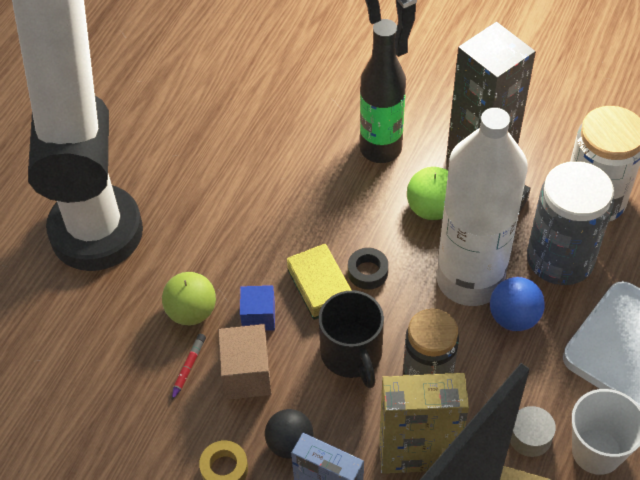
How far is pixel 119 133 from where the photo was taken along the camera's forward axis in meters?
1.630

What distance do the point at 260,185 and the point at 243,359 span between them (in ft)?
1.024

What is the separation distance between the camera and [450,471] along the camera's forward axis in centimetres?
82.7

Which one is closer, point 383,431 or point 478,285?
point 383,431

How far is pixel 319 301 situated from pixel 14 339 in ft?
1.272

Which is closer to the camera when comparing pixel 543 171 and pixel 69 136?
pixel 69 136

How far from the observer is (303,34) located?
1735 millimetres

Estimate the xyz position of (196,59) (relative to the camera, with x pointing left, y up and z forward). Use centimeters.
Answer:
(18.5, 27.0, 171.0)

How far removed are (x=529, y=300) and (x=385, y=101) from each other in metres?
0.321

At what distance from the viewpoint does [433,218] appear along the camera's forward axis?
150.4cm

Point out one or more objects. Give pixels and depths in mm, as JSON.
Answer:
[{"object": "bottle", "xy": [382, 98], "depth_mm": 1479}, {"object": "jar", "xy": [570, 223], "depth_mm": 1356}]

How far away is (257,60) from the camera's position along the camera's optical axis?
1.706m

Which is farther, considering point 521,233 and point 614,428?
point 521,233

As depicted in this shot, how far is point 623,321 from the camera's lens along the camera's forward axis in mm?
1431

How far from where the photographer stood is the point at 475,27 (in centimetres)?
173.6

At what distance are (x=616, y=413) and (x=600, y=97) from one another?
530mm

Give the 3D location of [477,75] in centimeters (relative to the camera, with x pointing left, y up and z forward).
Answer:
(-19.5, 20.4, 141.5)

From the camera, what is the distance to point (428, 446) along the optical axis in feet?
4.161
